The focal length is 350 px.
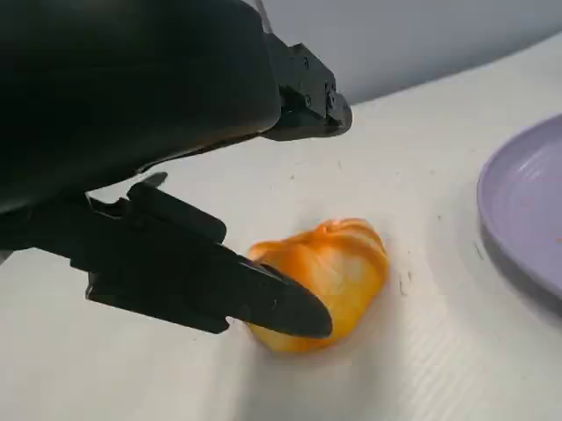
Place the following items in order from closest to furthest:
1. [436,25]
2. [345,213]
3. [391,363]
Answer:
[391,363]
[345,213]
[436,25]

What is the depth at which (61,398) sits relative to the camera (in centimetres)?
26.8

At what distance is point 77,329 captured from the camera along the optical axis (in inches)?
12.95

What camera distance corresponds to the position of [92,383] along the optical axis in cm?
26.9

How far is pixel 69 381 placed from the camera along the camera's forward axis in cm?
27.9

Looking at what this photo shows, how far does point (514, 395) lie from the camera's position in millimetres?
163

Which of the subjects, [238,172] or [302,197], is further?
[238,172]

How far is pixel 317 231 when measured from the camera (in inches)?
9.89

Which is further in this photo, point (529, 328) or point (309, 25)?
point (309, 25)

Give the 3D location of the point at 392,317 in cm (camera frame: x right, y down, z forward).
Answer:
(7.1, 6.9, 22.0)

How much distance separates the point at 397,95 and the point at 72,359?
483 millimetres

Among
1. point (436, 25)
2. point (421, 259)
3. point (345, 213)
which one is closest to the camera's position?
point (421, 259)

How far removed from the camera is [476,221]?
0.842 ft

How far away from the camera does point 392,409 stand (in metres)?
0.18

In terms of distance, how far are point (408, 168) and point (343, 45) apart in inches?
7.98

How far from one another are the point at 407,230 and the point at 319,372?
5.19 inches

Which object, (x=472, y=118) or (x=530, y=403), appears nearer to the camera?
(x=530, y=403)

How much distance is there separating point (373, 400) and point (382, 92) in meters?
0.41

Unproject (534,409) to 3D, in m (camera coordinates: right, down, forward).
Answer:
(0.116, 0.092, 0.156)

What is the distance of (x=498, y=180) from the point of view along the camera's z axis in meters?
0.26

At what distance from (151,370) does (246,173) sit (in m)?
0.27

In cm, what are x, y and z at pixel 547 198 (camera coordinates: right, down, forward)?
(19.2, -0.9, 24.4)

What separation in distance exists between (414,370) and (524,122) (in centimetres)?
27.9
